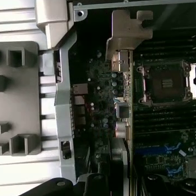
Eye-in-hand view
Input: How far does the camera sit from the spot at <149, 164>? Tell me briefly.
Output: 0.380 m.
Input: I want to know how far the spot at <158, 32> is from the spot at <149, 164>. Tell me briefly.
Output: roughly 0.232 m
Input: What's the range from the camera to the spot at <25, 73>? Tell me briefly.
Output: Somewhere near 0.401 m.
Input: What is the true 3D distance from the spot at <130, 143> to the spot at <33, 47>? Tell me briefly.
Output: Around 0.316 m.
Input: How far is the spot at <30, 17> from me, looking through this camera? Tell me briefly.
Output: Close to 0.404 m.
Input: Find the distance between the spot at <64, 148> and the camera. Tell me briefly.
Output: The spot at <64, 148> sits about 0.236 m away.
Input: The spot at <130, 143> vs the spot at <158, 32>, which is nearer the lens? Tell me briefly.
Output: The spot at <130, 143> is closer to the camera.
